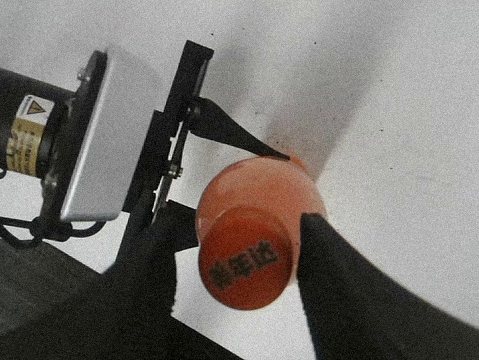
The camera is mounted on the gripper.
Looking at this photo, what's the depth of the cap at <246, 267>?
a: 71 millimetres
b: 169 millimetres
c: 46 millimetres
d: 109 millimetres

d: 109 millimetres

